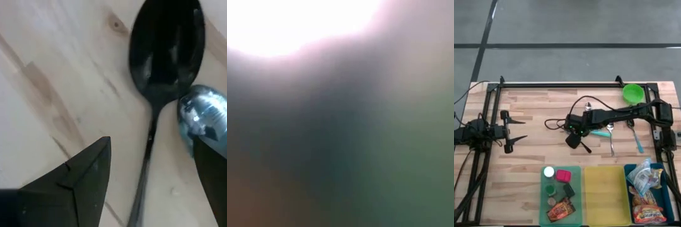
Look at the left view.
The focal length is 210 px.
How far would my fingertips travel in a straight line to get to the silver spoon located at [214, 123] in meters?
0.045 meters.

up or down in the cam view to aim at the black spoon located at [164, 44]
Up.

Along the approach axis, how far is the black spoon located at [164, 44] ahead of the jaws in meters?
0.036 meters.

